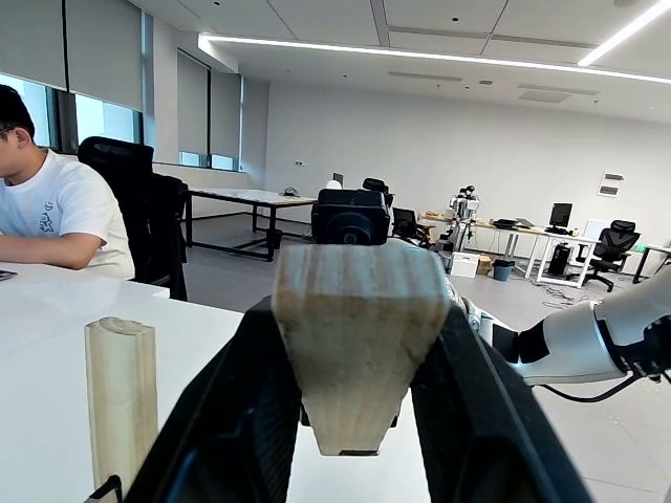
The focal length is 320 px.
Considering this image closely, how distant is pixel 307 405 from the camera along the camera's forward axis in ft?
0.287

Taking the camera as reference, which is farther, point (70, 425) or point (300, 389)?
point (70, 425)

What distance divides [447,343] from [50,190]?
1.367m

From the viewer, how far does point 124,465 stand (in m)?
0.194

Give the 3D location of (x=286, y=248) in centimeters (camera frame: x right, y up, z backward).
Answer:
(-1.3, 0.5, -6.8)

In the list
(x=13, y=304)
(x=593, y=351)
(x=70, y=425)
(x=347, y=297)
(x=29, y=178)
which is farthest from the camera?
(x=29, y=178)

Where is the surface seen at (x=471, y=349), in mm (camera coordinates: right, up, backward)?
(24, -15, -62)

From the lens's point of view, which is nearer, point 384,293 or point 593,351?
point 384,293

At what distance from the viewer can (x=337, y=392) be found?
0.081 meters

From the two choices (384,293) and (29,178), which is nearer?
(384,293)

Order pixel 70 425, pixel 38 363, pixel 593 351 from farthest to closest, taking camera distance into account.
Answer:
pixel 38 363 > pixel 70 425 > pixel 593 351

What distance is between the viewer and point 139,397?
0.196 m

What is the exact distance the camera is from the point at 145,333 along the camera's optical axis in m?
0.194

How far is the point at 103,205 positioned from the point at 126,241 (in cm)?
21.9

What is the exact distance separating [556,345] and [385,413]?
313 mm

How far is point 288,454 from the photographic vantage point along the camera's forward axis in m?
0.072

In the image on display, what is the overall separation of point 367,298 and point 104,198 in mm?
1321

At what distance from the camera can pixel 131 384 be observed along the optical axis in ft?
0.624

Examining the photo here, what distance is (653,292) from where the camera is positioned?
0.283 metres

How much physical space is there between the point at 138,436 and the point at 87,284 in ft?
2.633

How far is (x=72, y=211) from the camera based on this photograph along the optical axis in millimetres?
990

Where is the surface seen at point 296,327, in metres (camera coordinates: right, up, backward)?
(-0.010, -0.011, -0.063)

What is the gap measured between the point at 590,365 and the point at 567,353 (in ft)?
0.068
